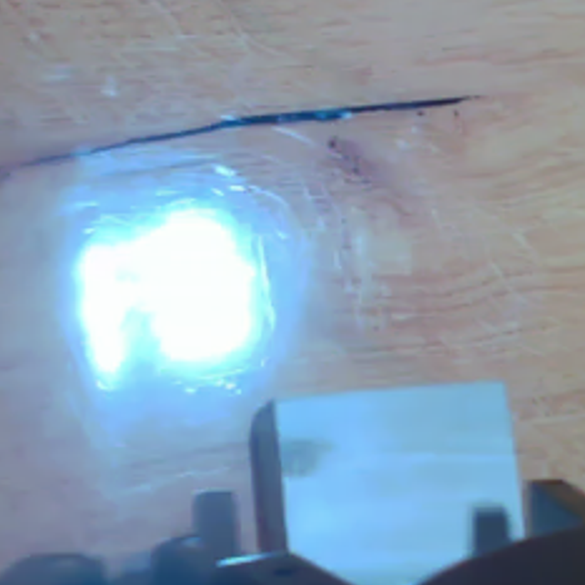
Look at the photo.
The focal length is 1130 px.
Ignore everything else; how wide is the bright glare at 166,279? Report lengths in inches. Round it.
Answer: 2 in
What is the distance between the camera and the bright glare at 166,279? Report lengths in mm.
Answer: 296 mm
